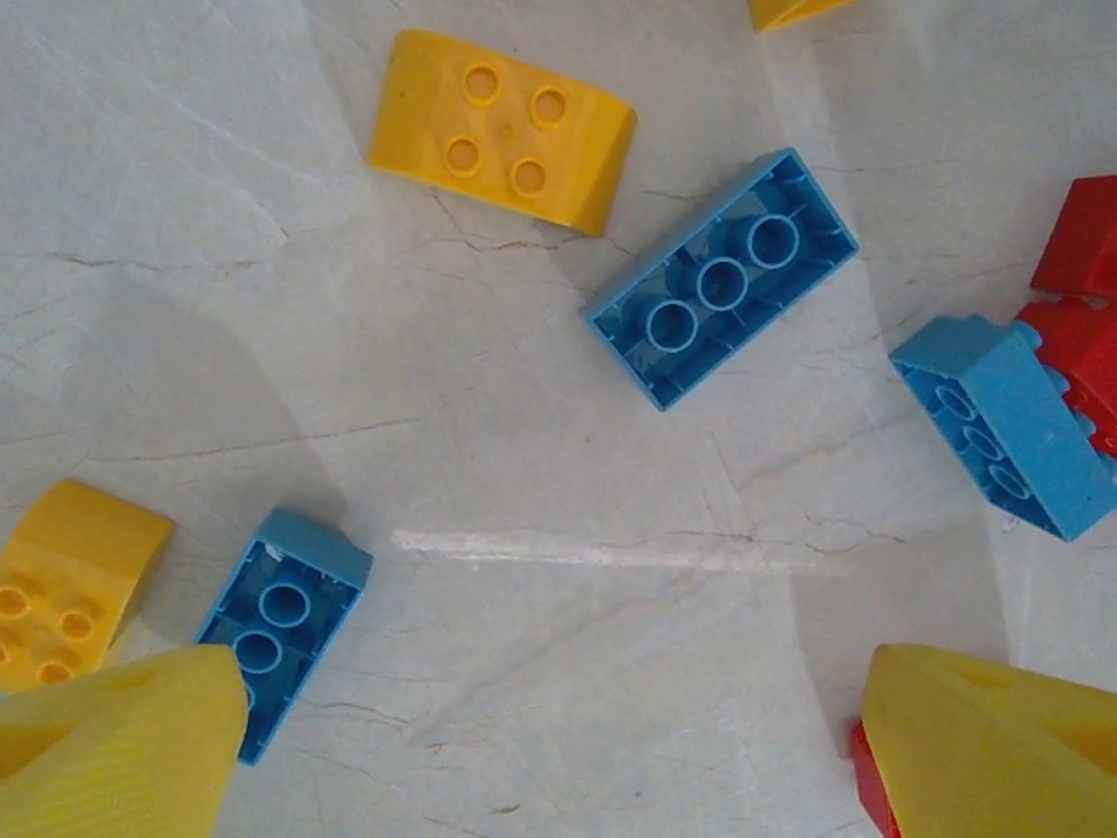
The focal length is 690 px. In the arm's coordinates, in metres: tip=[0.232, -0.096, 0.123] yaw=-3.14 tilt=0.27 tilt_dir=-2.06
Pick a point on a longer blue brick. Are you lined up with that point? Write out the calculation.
Longer blue brick: at (974, 374)
Going straight down, the gripper lands at: (502, 463)
Offset right in the picture ≈ 0.118 m
Offset up in the picture ≈ 0.029 m
Picture right, in the arm's axes = (cos(yaw), sin(yaw)) = (cos(-3.14), sin(-3.14)) = (-1.000, -0.002)
Picture up, in the arm's axes = (-sin(yaw), cos(yaw)) = (0.002, -1.000)
Move = offset right × picture right + offset up × picture up = 0.118 × (-1.000, -0.002) + 0.029 × (0.002, -1.000) = (-0.118, -0.029) m
Goal = tip + move = (0.232, -0.096) + (-0.118, -0.029) = (0.114, -0.125) m
Distance to move = √((-0.118)² + (-0.029)²) = 0.122 m
Lined up (within 0.02 m)? 0.122 ≥ 0.02, so no
